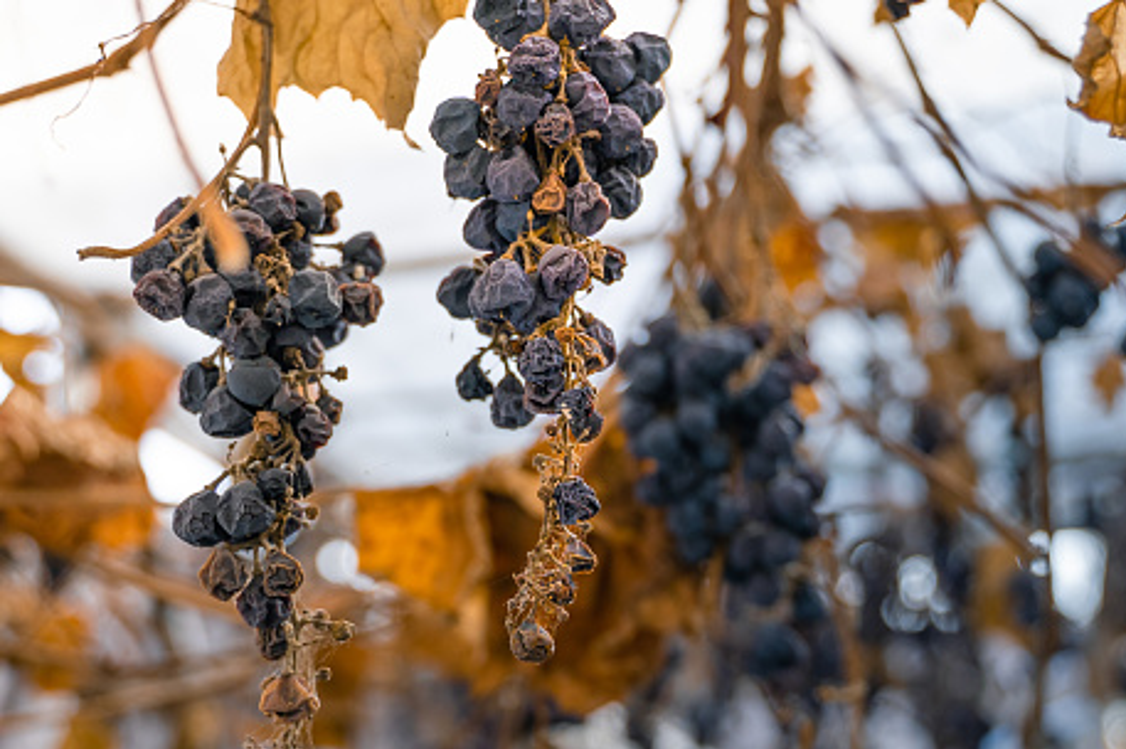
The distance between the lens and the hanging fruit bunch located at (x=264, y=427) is 56.8 cm.
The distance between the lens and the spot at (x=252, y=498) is 56.1 cm.
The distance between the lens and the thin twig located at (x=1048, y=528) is 79.9 cm.
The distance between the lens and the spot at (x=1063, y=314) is 80.9 cm.
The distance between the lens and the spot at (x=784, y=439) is 80.7 cm.
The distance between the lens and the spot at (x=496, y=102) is 57.3 cm.
